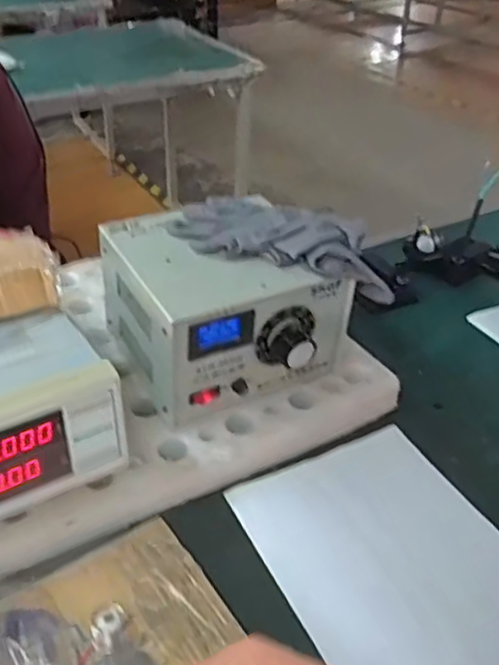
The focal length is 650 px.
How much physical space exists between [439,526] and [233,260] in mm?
293

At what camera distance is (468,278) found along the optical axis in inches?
35.21

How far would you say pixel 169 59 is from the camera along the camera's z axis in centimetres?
203.5

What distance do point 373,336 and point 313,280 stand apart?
22.7 cm

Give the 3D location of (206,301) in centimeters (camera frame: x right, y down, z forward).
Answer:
(-3.7, -2.7, 55.7)

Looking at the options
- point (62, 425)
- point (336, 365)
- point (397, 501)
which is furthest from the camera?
point (336, 365)

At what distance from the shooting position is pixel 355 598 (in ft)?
1.70

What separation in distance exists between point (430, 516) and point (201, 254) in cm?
30.8

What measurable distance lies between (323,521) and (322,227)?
25.9cm

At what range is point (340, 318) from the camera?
24.99 inches

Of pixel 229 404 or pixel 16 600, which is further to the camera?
pixel 229 404

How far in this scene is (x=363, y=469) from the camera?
0.62 m

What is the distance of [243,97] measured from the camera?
5.684 ft

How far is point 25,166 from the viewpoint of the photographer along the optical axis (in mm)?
1024

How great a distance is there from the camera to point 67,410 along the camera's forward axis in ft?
1.50

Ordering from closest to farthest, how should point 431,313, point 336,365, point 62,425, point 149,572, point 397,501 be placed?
point 62,425, point 149,572, point 397,501, point 336,365, point 431,313

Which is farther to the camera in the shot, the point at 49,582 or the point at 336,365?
the point at 336,365

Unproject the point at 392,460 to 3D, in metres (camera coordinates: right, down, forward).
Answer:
(0.136, 0.121, 0.630)

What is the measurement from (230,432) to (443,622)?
231mm

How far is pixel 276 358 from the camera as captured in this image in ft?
1.97

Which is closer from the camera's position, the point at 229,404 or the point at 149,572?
the point at 149,572

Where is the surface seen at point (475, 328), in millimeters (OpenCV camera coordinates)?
(278, -6, 811)
